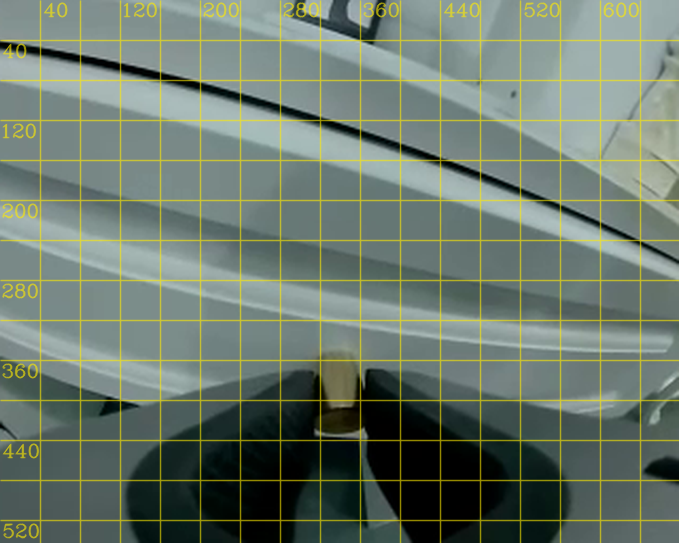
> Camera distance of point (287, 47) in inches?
~2.5 inches.
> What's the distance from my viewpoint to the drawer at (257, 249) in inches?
~4.0 inches.
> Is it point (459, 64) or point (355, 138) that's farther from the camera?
Point (459, 64).
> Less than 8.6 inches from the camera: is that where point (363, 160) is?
Yep.
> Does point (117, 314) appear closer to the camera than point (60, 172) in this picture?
Nope.
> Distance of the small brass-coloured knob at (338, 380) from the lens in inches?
~4.3 inches.
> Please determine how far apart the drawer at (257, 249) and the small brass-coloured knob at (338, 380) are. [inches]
~2.0 inches.
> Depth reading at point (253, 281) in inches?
~4.3 inches.
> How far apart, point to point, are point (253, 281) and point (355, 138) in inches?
~2.3 inches.
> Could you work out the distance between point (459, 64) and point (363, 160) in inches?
~26.5 inches.
